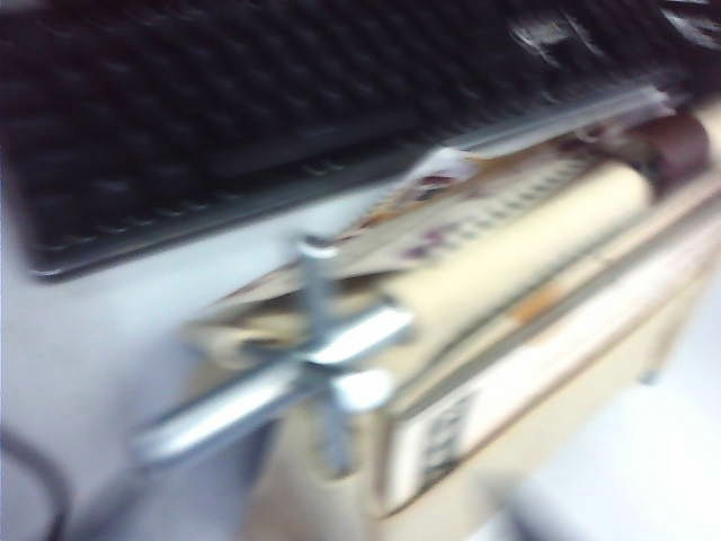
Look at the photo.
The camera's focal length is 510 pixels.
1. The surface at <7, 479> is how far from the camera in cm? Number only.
17.6
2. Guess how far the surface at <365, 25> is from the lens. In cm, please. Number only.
26.2
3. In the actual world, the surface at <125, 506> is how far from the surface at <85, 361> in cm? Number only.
12.9
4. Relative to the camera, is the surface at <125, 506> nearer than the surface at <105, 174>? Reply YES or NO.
YES
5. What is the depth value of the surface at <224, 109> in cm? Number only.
22.3
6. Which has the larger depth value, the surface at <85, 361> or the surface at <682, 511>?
surface at <682, 511>
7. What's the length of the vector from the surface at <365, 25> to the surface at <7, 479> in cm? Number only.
24.8
